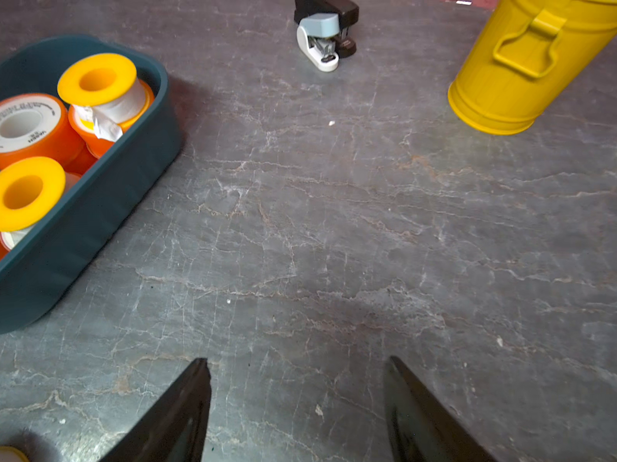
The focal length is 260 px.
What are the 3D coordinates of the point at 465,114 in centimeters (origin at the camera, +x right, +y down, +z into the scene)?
(16.6, -11.6, 28.6)

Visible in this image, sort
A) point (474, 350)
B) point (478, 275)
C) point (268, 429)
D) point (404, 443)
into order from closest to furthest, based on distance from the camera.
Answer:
point (404, 443)
point (268, 429)
point (474, 350)
point (478, 275)

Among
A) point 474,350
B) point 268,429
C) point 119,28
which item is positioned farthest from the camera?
point 119,28

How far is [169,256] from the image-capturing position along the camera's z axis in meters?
0.214

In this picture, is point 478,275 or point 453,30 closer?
point 478,275

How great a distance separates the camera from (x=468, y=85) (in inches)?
10.73

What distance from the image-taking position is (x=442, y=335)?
200 millimetres

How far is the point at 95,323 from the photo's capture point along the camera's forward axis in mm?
190

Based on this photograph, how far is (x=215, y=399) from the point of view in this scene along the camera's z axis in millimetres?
175

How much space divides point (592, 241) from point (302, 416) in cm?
27.5

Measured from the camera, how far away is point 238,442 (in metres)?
0.167

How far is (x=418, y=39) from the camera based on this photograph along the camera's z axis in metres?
0.352

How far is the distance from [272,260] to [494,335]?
175 millimetres

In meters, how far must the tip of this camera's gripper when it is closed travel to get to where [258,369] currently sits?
0.102

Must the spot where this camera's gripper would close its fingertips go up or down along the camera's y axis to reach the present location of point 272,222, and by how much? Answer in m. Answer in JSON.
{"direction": "up", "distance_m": 0.056}

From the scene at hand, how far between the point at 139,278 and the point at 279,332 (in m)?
0.122

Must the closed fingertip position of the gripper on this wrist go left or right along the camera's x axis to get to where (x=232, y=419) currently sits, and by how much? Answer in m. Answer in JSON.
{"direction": "left", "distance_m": 0.045}

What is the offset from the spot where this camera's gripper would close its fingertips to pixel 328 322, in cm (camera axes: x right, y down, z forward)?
(2.0, 1.6, 10.4)

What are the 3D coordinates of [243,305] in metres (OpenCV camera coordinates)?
(-0.051, 0.054, 0.201)

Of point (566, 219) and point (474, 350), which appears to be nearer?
point (474, 350)

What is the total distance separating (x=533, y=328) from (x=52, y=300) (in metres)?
0.361

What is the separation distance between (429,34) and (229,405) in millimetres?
455

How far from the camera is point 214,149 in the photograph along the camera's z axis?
26.4 centimetres

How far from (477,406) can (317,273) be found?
0.439 feet

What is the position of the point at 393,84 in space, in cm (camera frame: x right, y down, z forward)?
(10.0, -16.3, 31.4)

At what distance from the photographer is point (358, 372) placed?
0.187 metres

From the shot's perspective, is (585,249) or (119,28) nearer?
(585,249)
